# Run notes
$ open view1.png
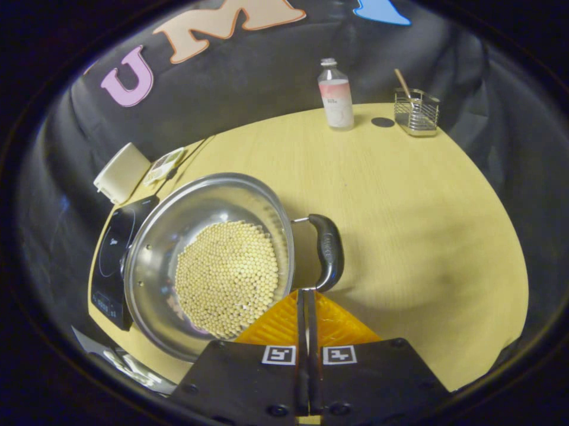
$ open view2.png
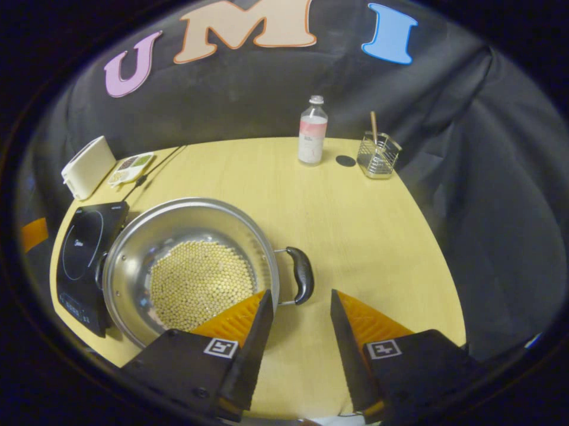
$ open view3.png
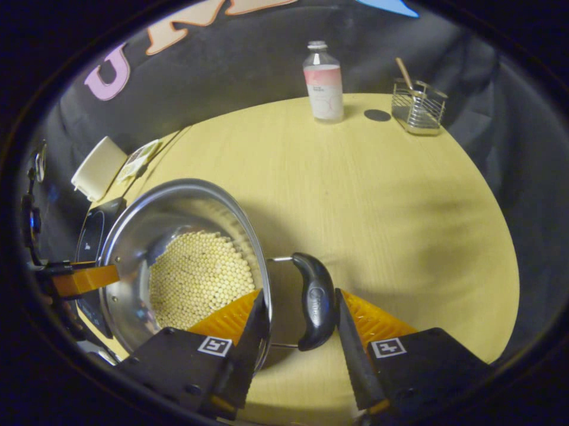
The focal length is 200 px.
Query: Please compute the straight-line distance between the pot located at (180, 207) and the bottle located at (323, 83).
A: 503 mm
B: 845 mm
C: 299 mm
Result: C
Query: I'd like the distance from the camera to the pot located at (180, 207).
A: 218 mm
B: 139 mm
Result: A
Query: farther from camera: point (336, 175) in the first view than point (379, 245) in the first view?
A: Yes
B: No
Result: A
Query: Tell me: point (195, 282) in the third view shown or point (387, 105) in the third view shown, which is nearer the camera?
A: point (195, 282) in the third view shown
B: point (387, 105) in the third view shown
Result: A
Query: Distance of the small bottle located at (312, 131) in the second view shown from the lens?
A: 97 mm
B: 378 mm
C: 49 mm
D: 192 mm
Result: B
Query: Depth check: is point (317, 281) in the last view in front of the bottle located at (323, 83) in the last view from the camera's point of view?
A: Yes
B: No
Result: A
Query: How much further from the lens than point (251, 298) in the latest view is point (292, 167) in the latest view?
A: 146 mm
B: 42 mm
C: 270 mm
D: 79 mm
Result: A
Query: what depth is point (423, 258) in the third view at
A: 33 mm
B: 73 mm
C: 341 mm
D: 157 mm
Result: D
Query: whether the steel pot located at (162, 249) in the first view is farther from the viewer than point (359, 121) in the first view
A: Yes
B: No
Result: B
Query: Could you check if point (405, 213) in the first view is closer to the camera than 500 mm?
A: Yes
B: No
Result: A
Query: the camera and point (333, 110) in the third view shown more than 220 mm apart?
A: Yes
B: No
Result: A
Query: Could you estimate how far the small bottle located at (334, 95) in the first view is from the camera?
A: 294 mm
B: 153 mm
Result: A
